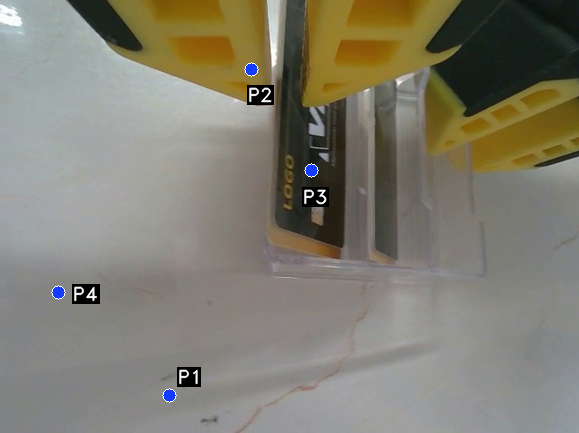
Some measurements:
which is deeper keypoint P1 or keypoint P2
keypoint P1
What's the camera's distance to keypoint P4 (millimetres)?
125
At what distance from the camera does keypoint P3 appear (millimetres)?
113
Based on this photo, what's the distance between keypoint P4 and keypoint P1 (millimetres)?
55
